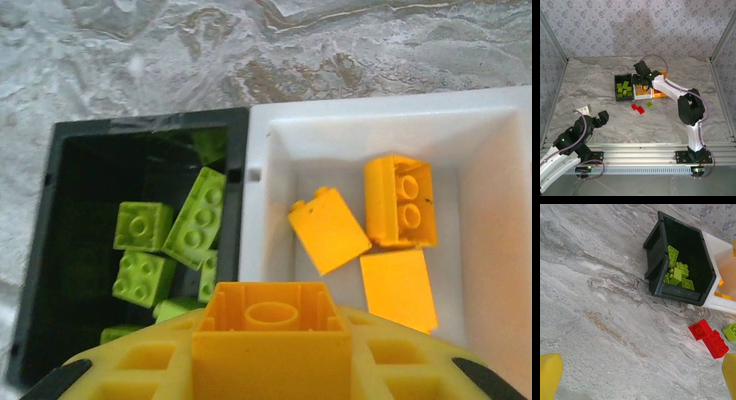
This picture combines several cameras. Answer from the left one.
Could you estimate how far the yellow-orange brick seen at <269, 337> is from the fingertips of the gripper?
The gap is 1.3 inches.
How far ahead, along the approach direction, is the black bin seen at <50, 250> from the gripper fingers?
Around 3.1 inches to go.
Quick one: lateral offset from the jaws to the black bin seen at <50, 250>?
That's 4.7 inches left.
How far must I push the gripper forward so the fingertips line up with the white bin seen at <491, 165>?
That'd be 2.8 inches.
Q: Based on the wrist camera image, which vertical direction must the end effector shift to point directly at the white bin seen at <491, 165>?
Should be up.
